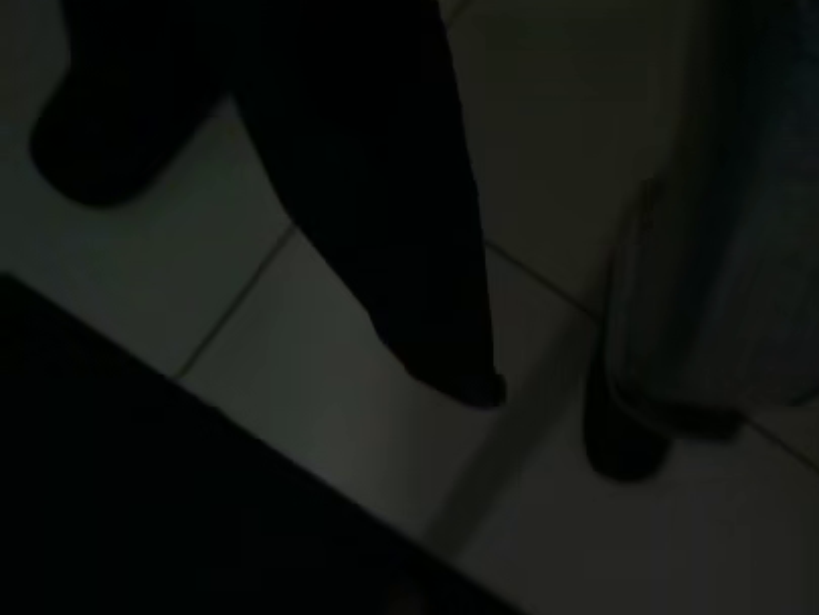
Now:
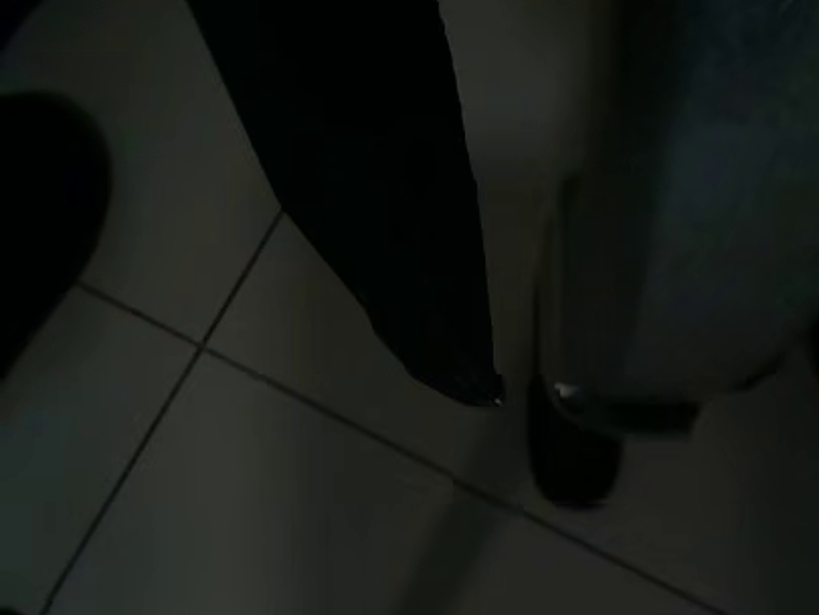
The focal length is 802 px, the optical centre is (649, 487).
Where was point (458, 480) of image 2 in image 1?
[572, 302]
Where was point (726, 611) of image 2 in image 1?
[815, 460]
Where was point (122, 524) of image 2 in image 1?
[256, 303]
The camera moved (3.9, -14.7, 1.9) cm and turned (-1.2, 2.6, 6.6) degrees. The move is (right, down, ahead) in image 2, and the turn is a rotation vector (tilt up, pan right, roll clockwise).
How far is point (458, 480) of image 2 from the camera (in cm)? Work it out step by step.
Same point in image 1: (572, 302)
Lens distortion: small
Without the rotation = (572, 302) rotated by (1.2, -2.6, -6.6) degrees = (513, 295)
Parallax in y = 295 − 480 = -185 px
Pixels from centre = 295 − 487 = -192 px
Depth = (focal length × move down − pixels from centre × move ahead) / parallax = (802 × (-14.7) − (-192) × 1.9) / (-185) = (-11789.4 − (-364.8)) / (-185) = -11424.6 / (-185) = 61.8 cm
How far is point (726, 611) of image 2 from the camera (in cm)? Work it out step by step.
Same point in image 1: (815, 460)
Lens distortion: small
Without the rotation = (815, 460) rotated by (1.2, -2.6, -6.6) degrees = (773, 427)
Parallax in y = 427 − 611 = -184 px
Pixels from centre = 427 − 487 = -60 px
Depth = (focal length × move down − pixels from centre × move ahead) / parallax = (802 × (-14.7) − (-60) × 1.9) / (-184) = (-11789.4 − (-114)) / (-184) = -11675.4 / (-184) = 63.5 cm
